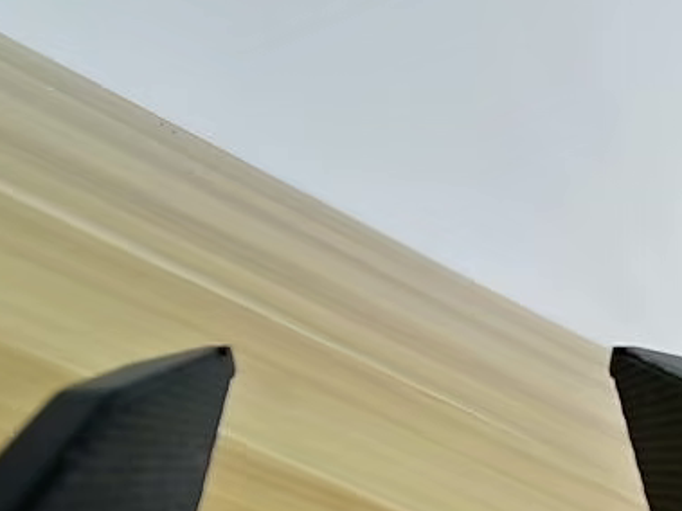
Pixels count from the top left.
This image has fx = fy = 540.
depth from camera for the spot at pixel (502, 170)
Report lengths in cm. A rough figure will do. Use a full sentence.
The range from the camera to the spot at pixel (502, 170) is 55 centimeters.
Distance of the spot at pixel (162, 402) from the lens in cm? A rough figure will do. Use a full sentence.
From the viewpoint of this photo, the spot at pixel (162, 402) is 7 centimeters away.
Estimate how far from the lens the spot at pixel (40, 430) is. Report lengths in cm. A rough figure will do. Use a full sentence.
Relative to the camera, the spot at pixel (40, 430) sits at a depth of 6 centimeters.
